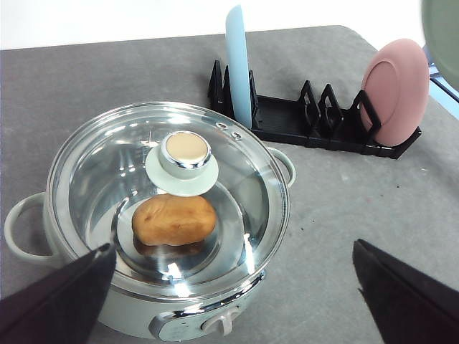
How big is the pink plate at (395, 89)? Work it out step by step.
True span ~ 17.9 cm
Opposite edges: (387, 44), (409, 136)
Apparent span = sqrt((409 - 387)**2 + (136 - 44)**2) = 95 px
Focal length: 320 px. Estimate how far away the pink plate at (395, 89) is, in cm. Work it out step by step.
Depth = focal length * true span / apparent span = 320 * 17.9 / 95 = 60.3 cm
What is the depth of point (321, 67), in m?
0.853
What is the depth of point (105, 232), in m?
0.391
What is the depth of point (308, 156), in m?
0.628
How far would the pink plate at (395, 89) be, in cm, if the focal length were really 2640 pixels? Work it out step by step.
Depth = focal length * true span / apparent span = 2640 * 17.9 / 95 = 497.4 cm
